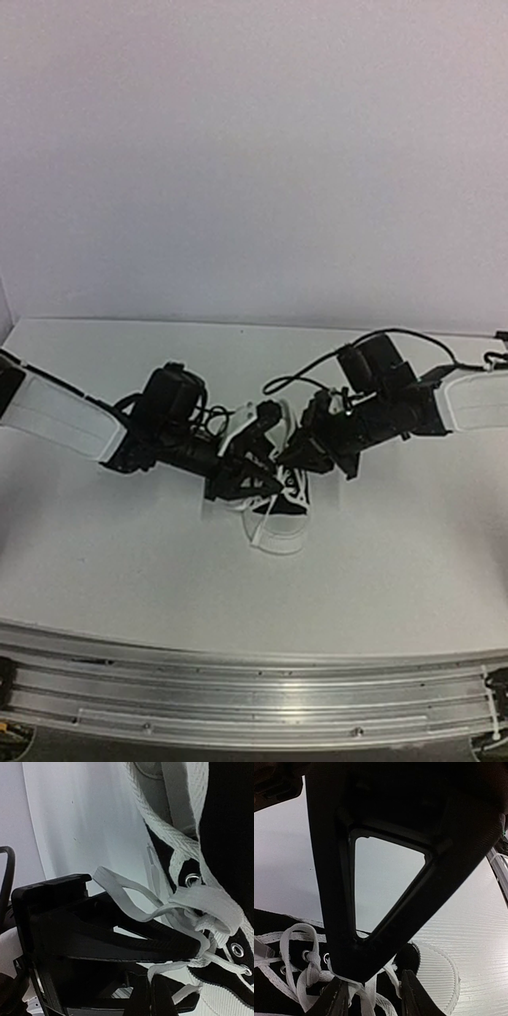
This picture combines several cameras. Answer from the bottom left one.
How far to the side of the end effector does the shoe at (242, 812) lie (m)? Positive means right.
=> +0.031
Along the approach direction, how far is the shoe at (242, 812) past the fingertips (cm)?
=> 1.0
